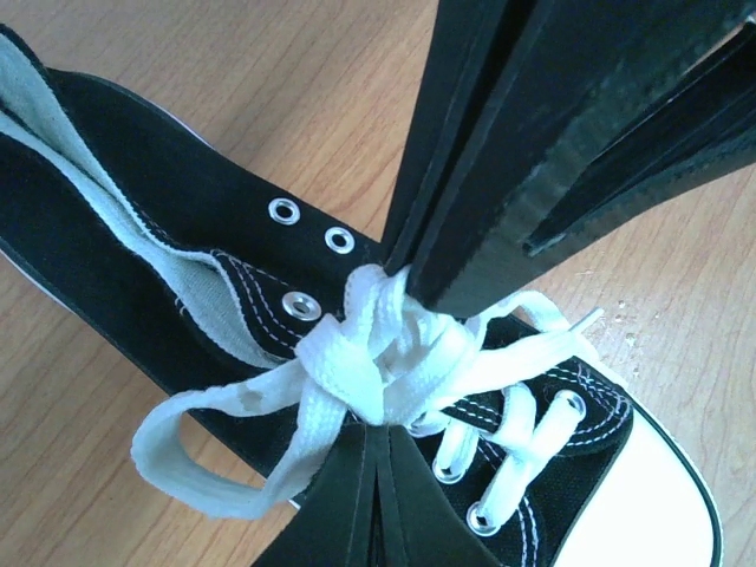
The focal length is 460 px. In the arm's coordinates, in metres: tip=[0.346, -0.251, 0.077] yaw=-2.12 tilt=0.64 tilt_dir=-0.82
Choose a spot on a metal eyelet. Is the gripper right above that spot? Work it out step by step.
Metal eyelet: at (281, 209)
Going straight down, the gripper lands at: (377, 452)
Error right in the image: about -0.022 m
Error up in the image: about 0.061 m
Image right, in the arm's axes = (cos(yaw), sin(yaw)) = (cos(-2.12), sin(-2.12)) = (-0.522, -0.853)
Image up, in the arm's axes = (-sin(yaw), cos(yaw)) = (0.853, -0.522)
Move = error right * image right + error up * image up = -0.022 * (-0.522, -0.853) + 0.061 * (0.853, -0.522) = (0.064, -0.013) m
Target = tip + move = (0.346, -0.251) + (0.064, -0.013) = (0.410, -0.264) m
Distance to move = sqrt(0.064^2 + (-0.013)^2) = 0.065 m
Lined up (within 0.02 m)? 0.065 >= 0.02, so no
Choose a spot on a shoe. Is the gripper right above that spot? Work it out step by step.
Shoe: at (532, 463)
Going straight down, the gripper lands at: (377, 452)
Error right in the image: about 0.047 m
Error up in the image: about -0.008 m
Image right, in the arm's axes = (cos(yaw), sin(yaw)) = (cos(-2.12), sin(-2.12)) = (-0.522, -0.853)
Image up, in the arm's axes = (-sin(yaw), cos(yaw)) = (0.853, -0.522)
Move = error right * image right + error up * image up = 0.047 * (-0.522, -0.853) + (-0.008) * (0.853, -0.522) = (-0.031, -0.036) m
Target = tip + move = (0.346, -0.251) + (-0.031, -0.036) = (0.315, -0.287) m
Distance to move = sqrt((-0.031)^2 + (-0.036)^2) = 0.048 m
Lined up (within 0.02 m)? 0.048 >= 0.02, so no
